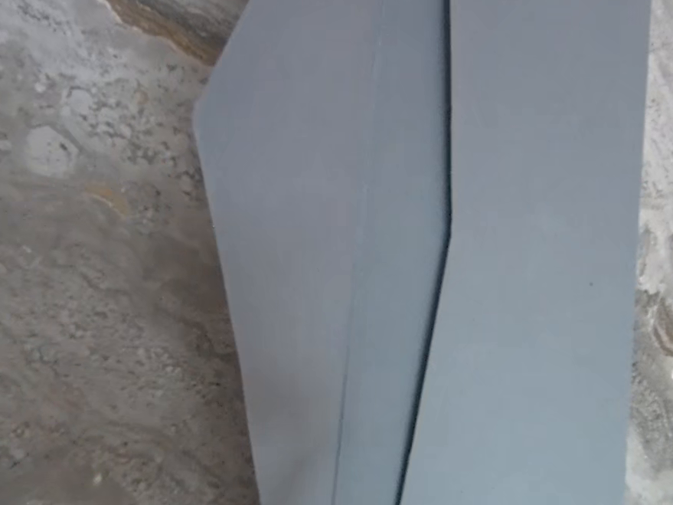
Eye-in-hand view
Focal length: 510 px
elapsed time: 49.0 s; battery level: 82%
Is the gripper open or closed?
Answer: The gripper can't be seen in this photo, so there's no way to tell.
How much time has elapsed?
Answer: The elapsed time is 49.0 s.
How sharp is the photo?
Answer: Slightly soft and blurry
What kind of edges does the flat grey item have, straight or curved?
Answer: Mostly straight, with angled corners
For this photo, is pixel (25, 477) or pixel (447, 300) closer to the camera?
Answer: pixel (25, 477)
